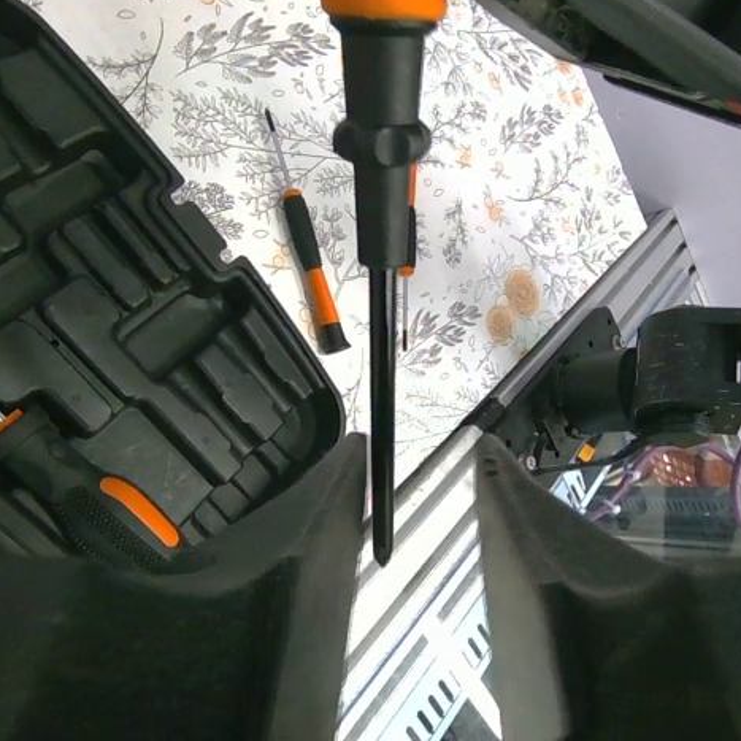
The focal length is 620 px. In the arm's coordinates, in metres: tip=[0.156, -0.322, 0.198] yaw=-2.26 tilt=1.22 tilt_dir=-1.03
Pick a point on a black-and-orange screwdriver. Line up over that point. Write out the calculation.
Black-and-orange screwdriver: at (332, 343)
Going straight down, the gripper lands at: (162, 470)
Offset right in the image ≈ 0.090 m
Offset up in the image ≈ 0.075 m
Image right, in the arm's axes = (cos(yaw), sin(yaw)) = (cos(-2.26), sin(-2.26)) = (-0.636, -0.772)
Image up, in the arm's axes = (-sin(yaw), cos(yaw)) = (0.772, -0.636)
Move = offset right × image right + offset up × image up = 0.090 × (-0.636, -0.772) + 0.075 × (0.772, -0.636) = (0.001, -0.117) m
New position = tip + move = (0.156, -0.322) + (0.001, -0.117) = (0.157, -0.439) m
Length of the move = √(0.001² + (-0.117)²) = 0.117 m
Lined up already (within 0.02 m)? 0.117 ≥ 0.02, so no
